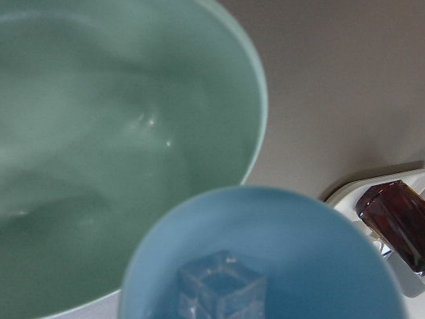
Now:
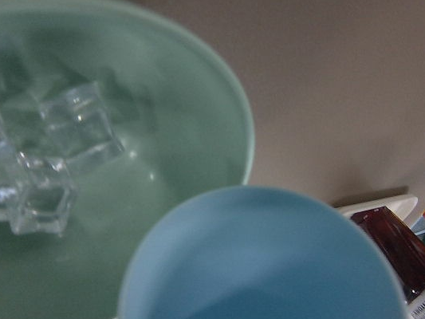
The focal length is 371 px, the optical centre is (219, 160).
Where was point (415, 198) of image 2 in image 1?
out of view
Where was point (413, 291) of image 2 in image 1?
out of view
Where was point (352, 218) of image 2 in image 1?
[367, 193]
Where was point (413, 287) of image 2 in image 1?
out of view
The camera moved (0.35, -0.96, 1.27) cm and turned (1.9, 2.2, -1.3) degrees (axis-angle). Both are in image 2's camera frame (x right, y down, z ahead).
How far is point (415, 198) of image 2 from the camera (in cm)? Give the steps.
Same point in image 1: out of view, so can't triangulate
Depth ≈ 45.9 cm
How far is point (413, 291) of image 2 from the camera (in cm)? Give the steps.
Same point in image 1: out of view, so can't triangulate
Depth ≈ 38.0 cm
